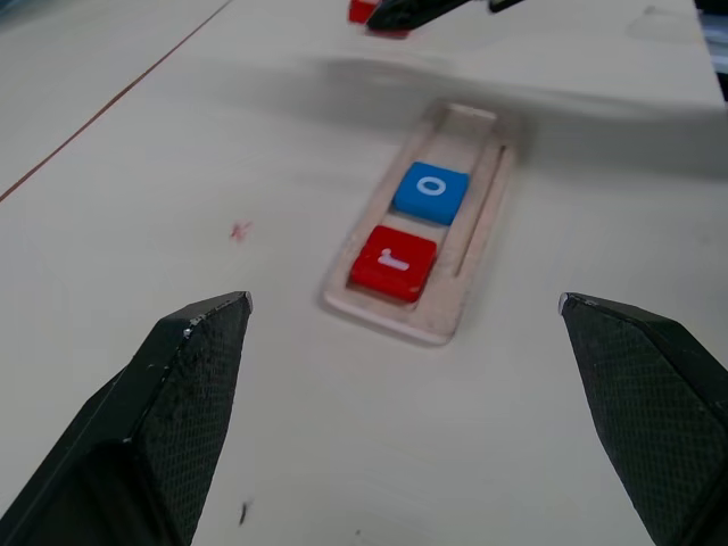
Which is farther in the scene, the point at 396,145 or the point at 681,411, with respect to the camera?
the point at 396,145

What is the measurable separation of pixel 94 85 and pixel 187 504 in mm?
298

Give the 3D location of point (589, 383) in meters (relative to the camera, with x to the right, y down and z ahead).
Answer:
(0.045, 0.022, 0.089)

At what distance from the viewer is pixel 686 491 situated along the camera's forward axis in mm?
62

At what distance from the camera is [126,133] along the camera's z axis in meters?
0.252

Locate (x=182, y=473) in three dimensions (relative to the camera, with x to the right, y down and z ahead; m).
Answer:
(-0.027, 0.030, 0.066)

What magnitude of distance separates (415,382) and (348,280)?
0.051 m

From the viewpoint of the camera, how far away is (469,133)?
10.02 inches

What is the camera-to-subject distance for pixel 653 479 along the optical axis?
0.226 ft

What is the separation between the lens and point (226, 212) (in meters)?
0.216

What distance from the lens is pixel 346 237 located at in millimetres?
209

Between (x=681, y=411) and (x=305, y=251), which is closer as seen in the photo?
(x=681, y=411)

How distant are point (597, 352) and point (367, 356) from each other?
10.0 cm

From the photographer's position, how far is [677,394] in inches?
2.53

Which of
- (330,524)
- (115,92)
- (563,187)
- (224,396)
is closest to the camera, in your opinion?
(224,396)

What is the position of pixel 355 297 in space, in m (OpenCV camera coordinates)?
(-0.003, 0.009, 0.186)

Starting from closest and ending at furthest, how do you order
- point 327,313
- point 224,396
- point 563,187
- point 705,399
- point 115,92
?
point 705,399, point 224,396, point 327,313, point 563,187, point 115,92

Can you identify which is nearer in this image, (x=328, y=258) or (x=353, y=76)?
(x=328, y=258)

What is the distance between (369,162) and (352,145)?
0.055 ft

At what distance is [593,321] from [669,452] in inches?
1.12

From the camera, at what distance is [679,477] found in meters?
0.063

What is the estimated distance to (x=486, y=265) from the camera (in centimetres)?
20.3

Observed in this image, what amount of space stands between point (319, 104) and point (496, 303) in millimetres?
164
